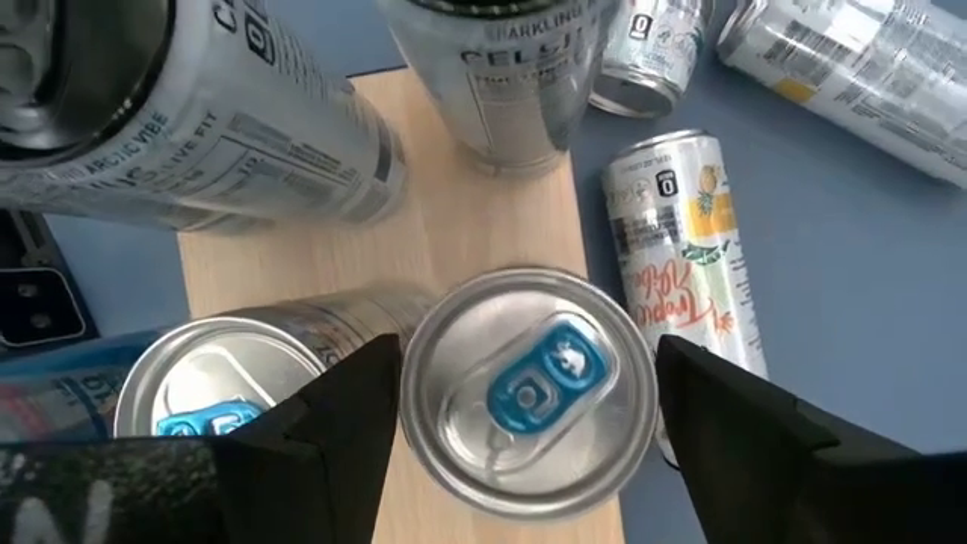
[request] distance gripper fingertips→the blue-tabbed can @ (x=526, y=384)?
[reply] 1.4 centimetres
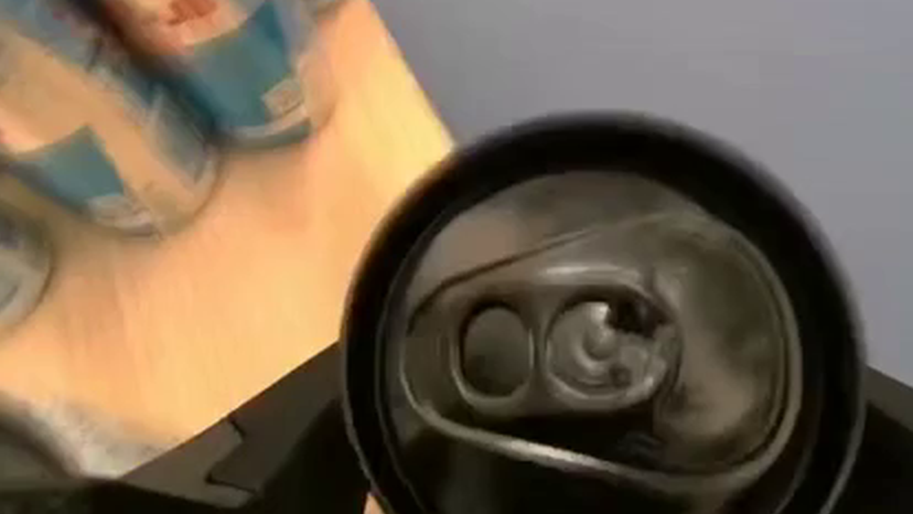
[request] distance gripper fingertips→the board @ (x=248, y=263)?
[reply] 17.3 centimetres
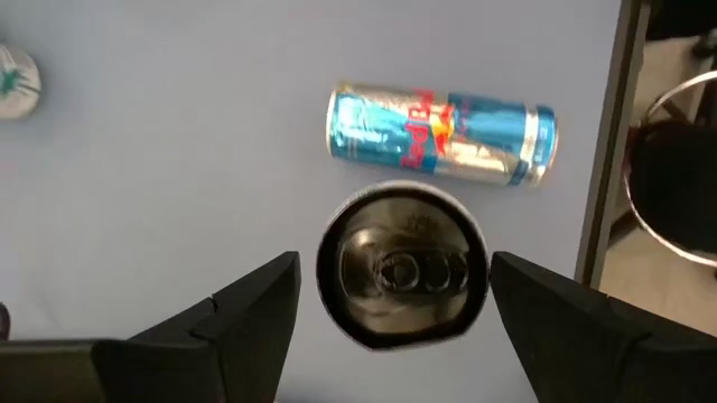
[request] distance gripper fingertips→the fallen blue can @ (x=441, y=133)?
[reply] 13.0 centimetres
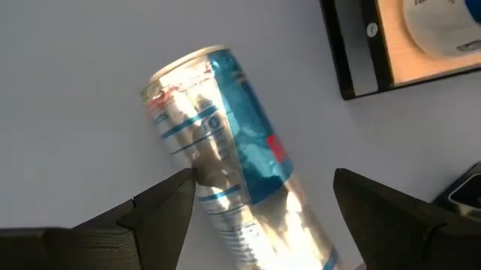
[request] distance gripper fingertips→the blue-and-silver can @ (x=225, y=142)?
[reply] 2.4 centimetres
